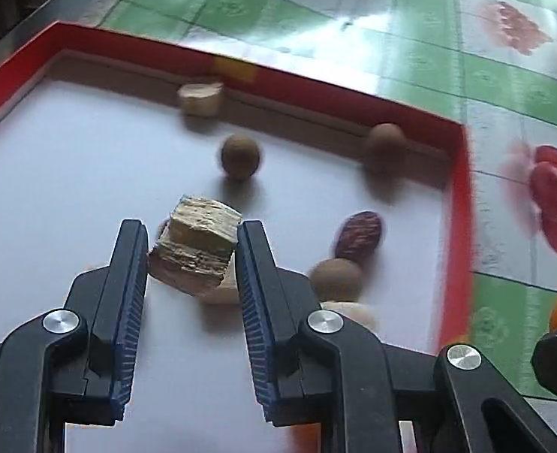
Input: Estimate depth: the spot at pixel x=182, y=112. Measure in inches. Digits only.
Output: 10
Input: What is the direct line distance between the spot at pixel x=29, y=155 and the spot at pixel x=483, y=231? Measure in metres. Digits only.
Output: 0.24
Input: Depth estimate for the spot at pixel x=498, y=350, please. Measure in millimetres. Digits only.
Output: 190
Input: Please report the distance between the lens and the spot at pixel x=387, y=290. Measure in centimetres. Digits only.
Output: 20
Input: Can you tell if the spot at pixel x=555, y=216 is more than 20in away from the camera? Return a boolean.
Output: false
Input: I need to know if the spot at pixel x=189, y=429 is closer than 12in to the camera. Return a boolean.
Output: true
